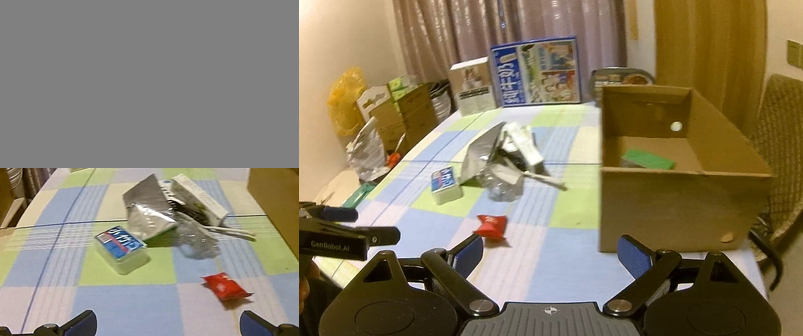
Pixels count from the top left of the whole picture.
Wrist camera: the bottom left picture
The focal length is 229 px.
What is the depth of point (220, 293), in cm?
29.3
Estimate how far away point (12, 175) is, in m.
1.182
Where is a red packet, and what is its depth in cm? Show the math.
Pixel: (226, 285)
Edges: (217, 297), (232, 279)
Span in pixels = √((232 − 217)² + (297 − 279)²) = 23 px
True span ≈ 3.1 cm
Depth = focal length × true span ÷ span in pixels = 229 × 3.1 ÷ 23 = 30.9 cm
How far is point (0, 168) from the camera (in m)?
1.002
